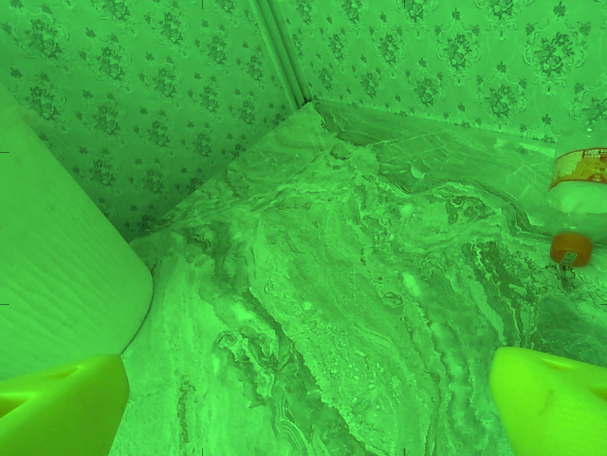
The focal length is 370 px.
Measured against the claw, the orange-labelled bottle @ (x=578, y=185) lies right.
